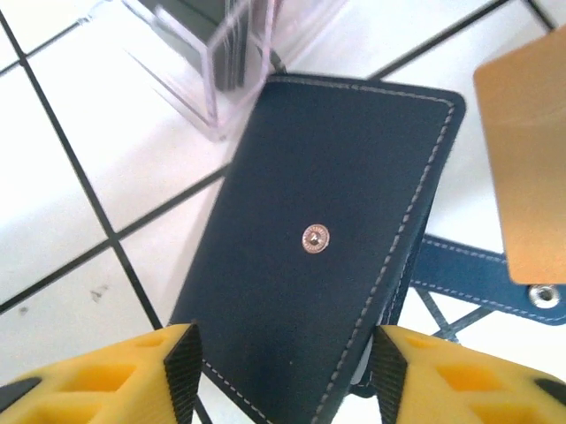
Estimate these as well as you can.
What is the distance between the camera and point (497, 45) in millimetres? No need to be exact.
Relative to the camera, point (497, 45) sits at a depth of 140 millimetres.

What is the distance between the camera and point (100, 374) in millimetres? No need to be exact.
Relative to the camera, point (100, 374) sits at a depth of 70 millimetres.

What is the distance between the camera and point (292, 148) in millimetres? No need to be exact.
Relative to the camera, point (292, 148) sits at a depth of 125 millimetres.

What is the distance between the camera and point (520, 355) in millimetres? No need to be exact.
Relative to the camera, point (520, 355) sits at a depth of 128 millimetres.

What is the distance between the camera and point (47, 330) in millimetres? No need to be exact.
Relative to the camera, point (47, 330) sits at a depth of 150 millimetres.

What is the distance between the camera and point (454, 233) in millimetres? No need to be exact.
Relative to the camera, point (454, 233) sits at a depth of 135 millimetres.

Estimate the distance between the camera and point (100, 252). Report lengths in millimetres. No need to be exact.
In camera coordinates, point (100, 252) has a depth of 151 millimetres.

